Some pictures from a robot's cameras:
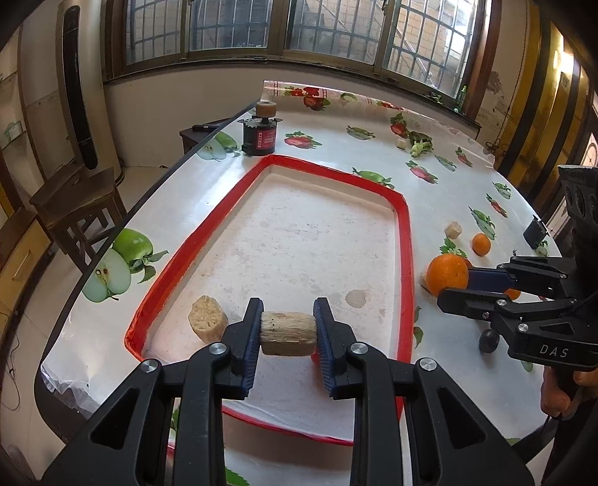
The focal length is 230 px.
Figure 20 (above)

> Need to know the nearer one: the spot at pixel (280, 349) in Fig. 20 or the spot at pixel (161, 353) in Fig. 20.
spot at pixel (280, 349) in Fig. 20
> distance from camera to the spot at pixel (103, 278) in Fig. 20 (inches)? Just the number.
6.3
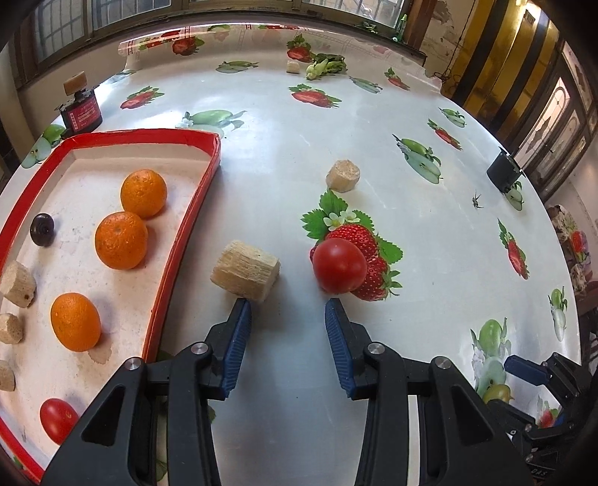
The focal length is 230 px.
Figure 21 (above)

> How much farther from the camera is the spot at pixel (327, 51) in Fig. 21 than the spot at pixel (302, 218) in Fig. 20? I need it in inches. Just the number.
5.6
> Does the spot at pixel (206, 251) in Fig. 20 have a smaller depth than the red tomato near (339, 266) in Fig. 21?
No.
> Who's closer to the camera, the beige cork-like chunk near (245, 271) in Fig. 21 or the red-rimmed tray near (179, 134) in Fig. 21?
beige cork-like chunk
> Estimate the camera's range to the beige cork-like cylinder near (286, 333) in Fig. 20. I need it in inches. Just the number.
4.1
